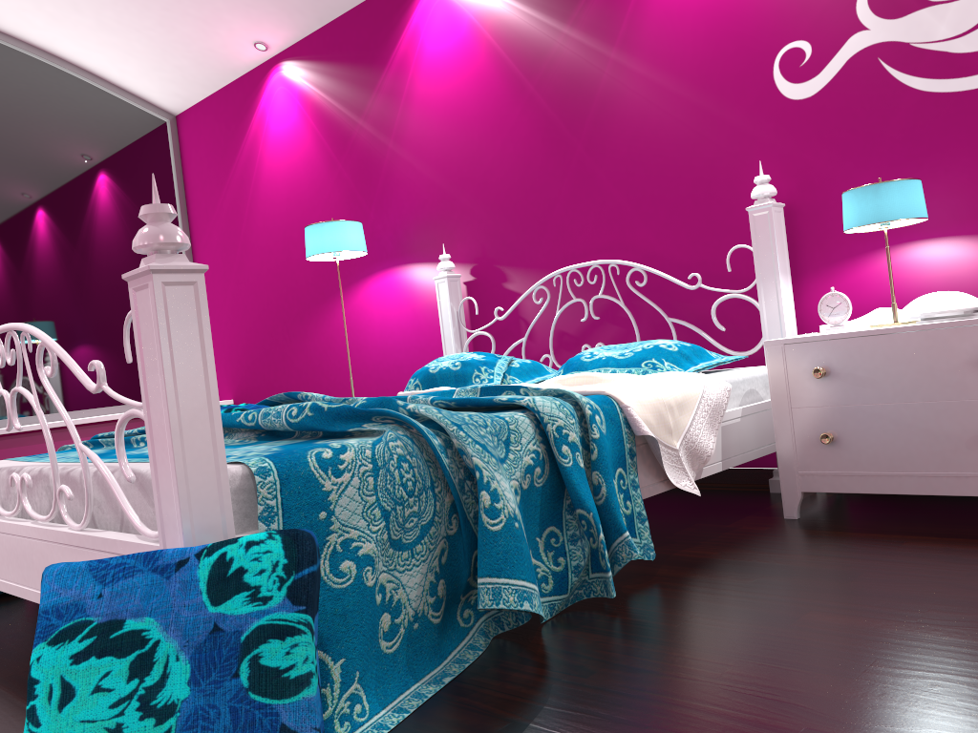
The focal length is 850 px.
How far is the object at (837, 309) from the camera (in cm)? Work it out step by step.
Edges: (845, 294), (824, 321)
Real span ≈ 10.9 cm
Span in the image = √((845 − 824)² + (321 − 294)²) = 34 px
Distance = focal length × real span ÷ span in the image = 850 × 10.9 ÷ 34 = 272.5 cm
